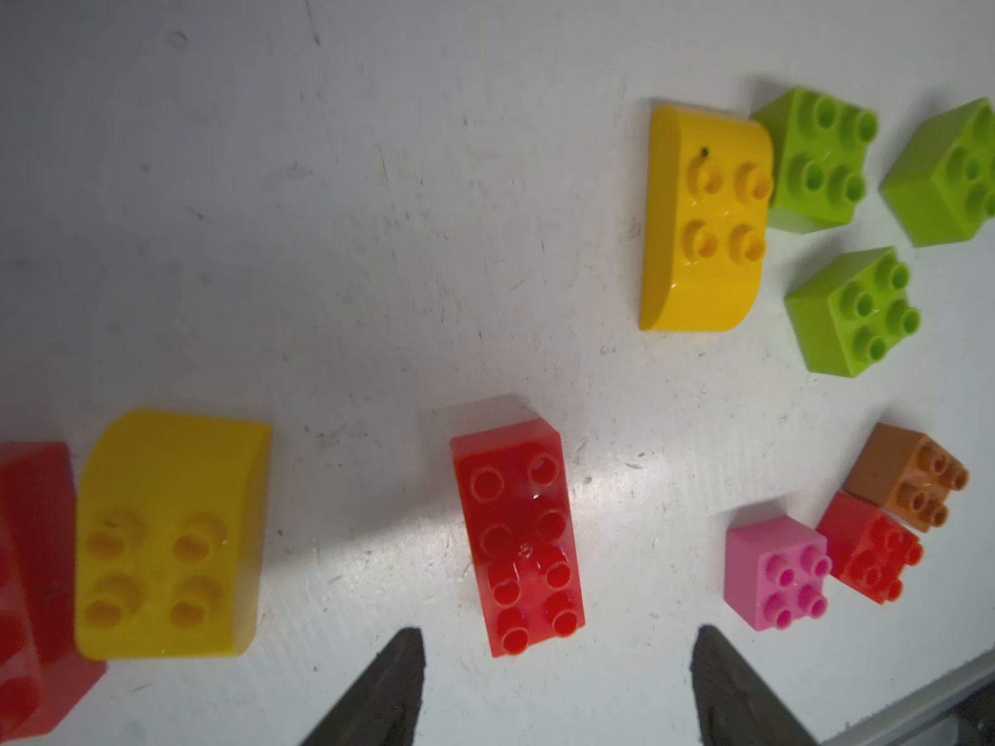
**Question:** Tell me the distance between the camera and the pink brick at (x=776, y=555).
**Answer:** About 15.5 centimeters.

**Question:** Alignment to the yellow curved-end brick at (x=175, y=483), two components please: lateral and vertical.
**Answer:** 8.6 centimeters to the left and 2.8 centimeters up, then it's aligned.

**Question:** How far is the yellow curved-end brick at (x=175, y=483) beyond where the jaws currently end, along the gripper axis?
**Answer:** 1.7 centimeters along the approach axis.

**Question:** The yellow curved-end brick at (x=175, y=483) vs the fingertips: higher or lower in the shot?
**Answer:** In the shot, the yellow curved-end brick at (x=175, y=483) appears higher than the fingertips.

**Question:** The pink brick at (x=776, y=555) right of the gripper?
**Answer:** yes

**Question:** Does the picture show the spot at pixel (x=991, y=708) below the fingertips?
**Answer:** Yes.

